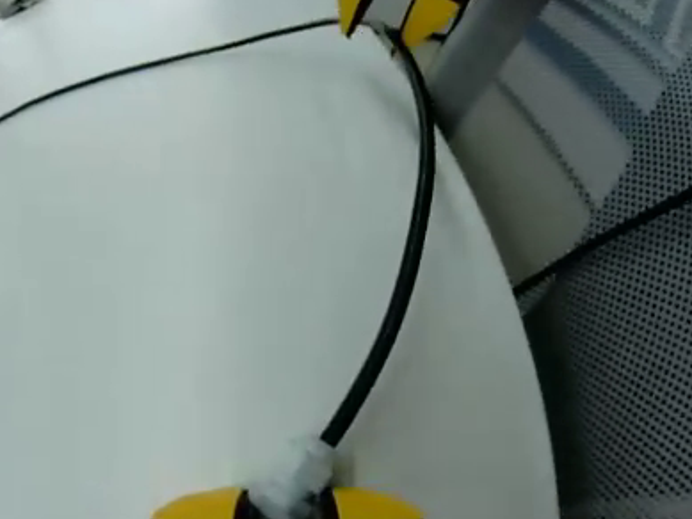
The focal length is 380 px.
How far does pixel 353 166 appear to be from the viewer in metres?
0.213

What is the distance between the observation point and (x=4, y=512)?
0.081m

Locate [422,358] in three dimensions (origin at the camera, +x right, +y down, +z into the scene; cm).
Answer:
(3.2, 4.0, 15.0)

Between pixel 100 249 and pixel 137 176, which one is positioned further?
pixel 137 176

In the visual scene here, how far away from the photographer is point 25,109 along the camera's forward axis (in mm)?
256

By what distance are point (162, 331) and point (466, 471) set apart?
0.138 m

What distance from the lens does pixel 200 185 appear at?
0.194 m

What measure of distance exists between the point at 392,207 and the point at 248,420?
127 mm

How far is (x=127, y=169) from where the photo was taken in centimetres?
20.0

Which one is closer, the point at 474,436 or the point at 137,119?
the point at 474,436

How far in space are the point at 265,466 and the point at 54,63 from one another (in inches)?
20.14

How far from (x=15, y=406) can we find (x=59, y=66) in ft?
1.352

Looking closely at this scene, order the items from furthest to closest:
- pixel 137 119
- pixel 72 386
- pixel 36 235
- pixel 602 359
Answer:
pixel 137 119
pixel 36 235
pixel 602 359
pixel 72 386

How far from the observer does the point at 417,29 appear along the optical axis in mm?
166

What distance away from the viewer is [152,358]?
0.446 feet

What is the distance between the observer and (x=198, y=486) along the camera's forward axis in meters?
0.110

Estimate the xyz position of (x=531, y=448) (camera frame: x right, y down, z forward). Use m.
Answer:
(0.082, 0.075, 0.132)
